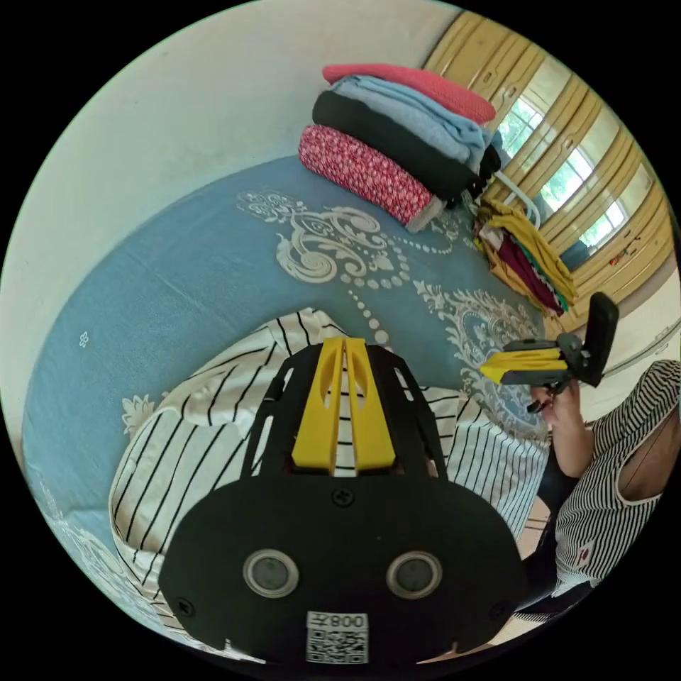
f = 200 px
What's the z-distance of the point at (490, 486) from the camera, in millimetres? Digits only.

245

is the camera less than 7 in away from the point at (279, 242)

No

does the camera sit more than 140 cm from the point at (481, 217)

No

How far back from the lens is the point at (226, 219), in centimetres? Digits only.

31.4

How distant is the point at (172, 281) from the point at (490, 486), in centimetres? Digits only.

64.3

